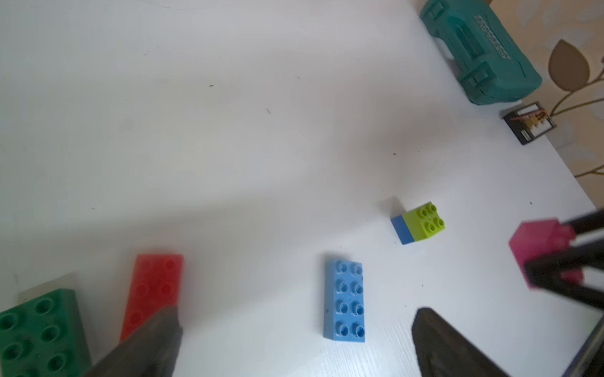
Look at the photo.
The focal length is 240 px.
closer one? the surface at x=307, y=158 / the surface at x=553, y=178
Pretty sure it's the surface at x=307, y=158.
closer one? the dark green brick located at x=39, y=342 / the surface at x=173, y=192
Pretty sure it's the dark green brick located at x=39, y=342.
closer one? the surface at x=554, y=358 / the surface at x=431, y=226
Pretty sure it's the surface at x=431, y=226.
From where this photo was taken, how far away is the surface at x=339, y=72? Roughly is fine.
Close to 0.36 meters.
